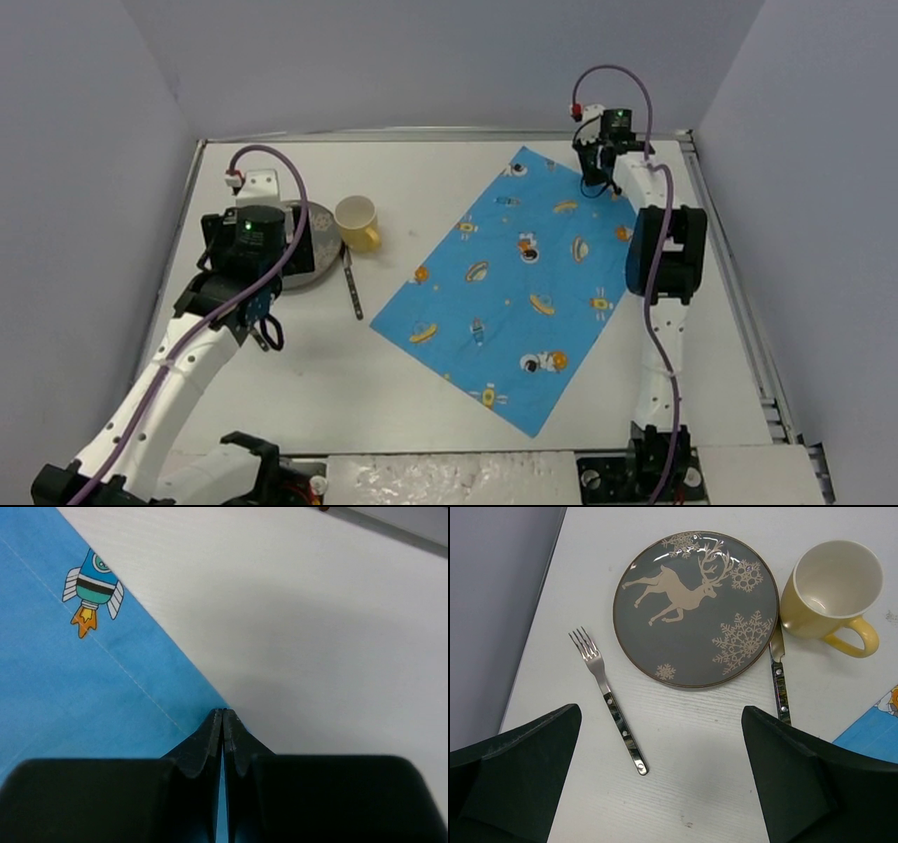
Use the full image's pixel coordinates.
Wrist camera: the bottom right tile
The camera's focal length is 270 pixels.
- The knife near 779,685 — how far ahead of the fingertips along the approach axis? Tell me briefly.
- The knife near 779,685: 0.125 meters.
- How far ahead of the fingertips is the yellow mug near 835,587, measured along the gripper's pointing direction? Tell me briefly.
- Around 0.185 meters to go.
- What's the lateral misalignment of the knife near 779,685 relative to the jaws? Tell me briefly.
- Best guess: 0.137 meters to the right.
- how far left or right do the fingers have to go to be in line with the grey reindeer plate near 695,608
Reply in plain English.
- Roughly 0.036 meters to the right for the grey reindeer plate near 695,608.
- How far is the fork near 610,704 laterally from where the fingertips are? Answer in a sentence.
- That's 0.076 meters to the left.
